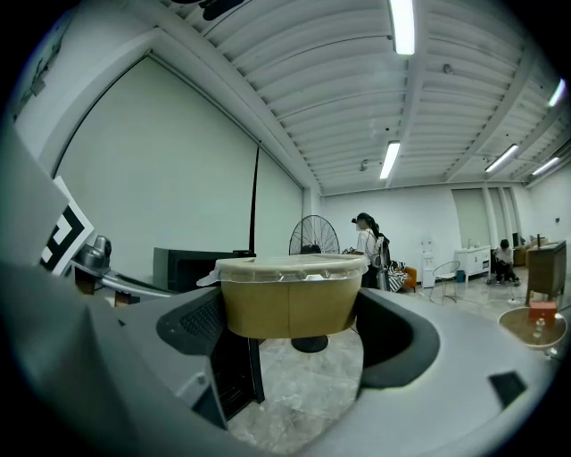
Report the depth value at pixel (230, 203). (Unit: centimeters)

133.9 centimeters

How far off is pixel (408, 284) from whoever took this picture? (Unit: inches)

89.1 inches

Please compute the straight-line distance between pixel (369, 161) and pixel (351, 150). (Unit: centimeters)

60.6 centimeters

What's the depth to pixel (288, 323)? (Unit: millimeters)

67 millimeters

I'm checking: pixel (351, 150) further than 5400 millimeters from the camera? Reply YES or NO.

NO

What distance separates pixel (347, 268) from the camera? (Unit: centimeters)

7.2 centimeters

